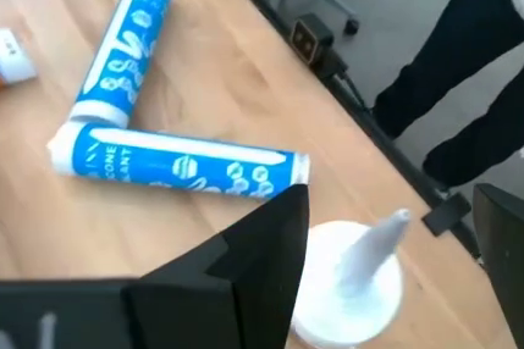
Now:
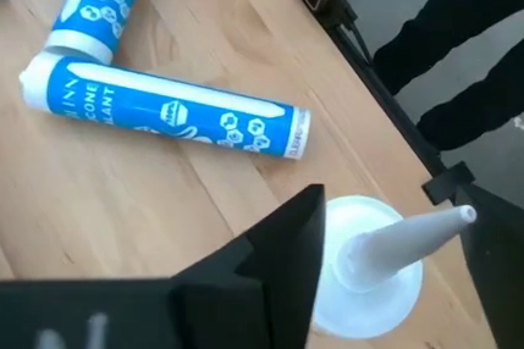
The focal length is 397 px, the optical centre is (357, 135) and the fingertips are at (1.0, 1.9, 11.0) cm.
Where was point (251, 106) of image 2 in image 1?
[254, 156]
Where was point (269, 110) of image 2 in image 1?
[271, 158]
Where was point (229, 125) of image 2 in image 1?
[235, 174]
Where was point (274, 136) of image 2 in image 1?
[277, 181]
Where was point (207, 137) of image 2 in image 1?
[216, 187]
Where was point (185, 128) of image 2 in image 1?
[195, 180]
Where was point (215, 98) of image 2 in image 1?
[221, 150]
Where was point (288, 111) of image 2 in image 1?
[289, 157]
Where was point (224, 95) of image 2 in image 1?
[229, 147]
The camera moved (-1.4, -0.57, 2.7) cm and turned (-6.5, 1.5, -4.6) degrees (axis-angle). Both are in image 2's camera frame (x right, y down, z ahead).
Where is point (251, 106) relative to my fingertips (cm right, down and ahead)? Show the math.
Match in image 1: (254, 156)
Lens distortion: small
Corrected for the turn = (254, 156) rotated by (6.5, -1.5, 4.6) degrees = (243, 102)
Shift in x = 243 - 251 = -8 px, too small to triangulate
Depth by eye ~ 33.6 cm
Right of the camera = (x - centre x) * depth / focal length = (251 - 357) * 33.6 / 397 = -9.0 cm
Down from the camera = (y - centre y) * depth / focal length = (106 - 135) * 33.6 / 397 = -2.5 cm
From the fingertips = (right, down, depth) - fingertips = (-9.0, -2.5, 33.6) - (1.0, 1.9, 11.0) = (-10.0, -4.4, 22.6) cm
Between the fingers? no
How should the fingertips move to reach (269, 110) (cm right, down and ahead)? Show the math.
Match in image 1: (271, 158)
Lens distortion: small
Corrected for the turn = (271, 158) rotated by (6.5, -1.5, 4.6) degrees = (260, 106)
Shift in x = 260 - 269 = -9 px, too small to triangulate
Depth by eye ~ 33.9 cm
Right of the camera = (x - centre x) * depth / focal length = (269 - 357) * 33.9 / 397 = -7.5 cm
Down from the camera = (y - centre y) * depth / focal length = (110 - 135) * 33.9 / 397 = -2.1 cm
From the fingertips = (right, down, depth) - fingertips = (-7.5, -2.1, 33.9) - (1.0, 1.9, 11.0) = (-8.5, -4.0, 22.9) cm
Between the fingers? no
